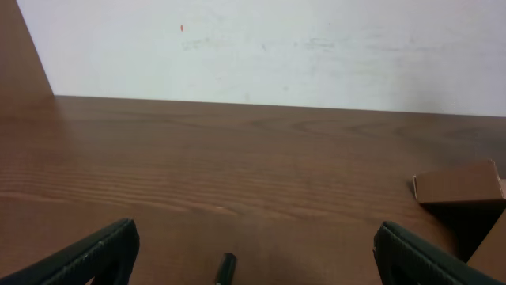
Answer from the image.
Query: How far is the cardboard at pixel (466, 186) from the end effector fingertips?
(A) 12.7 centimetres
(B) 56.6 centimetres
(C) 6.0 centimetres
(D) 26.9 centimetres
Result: D
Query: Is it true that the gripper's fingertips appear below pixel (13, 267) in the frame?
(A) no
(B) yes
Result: A
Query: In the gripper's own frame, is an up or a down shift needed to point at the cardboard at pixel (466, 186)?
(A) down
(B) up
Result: A
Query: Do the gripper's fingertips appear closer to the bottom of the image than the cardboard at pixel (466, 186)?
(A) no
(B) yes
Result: B
